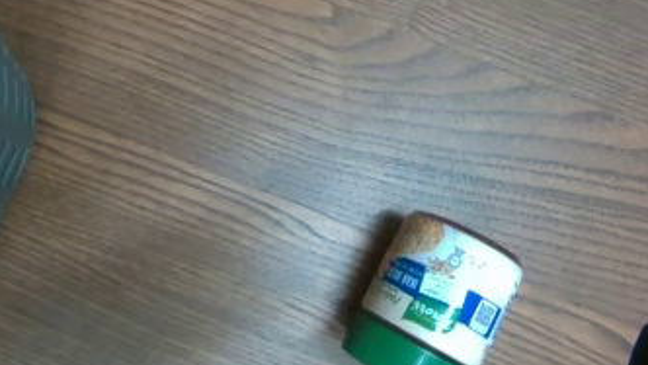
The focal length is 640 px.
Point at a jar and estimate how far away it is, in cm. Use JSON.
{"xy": [426, 324], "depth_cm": 30.6}
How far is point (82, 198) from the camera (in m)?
0.369
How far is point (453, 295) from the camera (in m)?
0.307
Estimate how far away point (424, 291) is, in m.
0.310
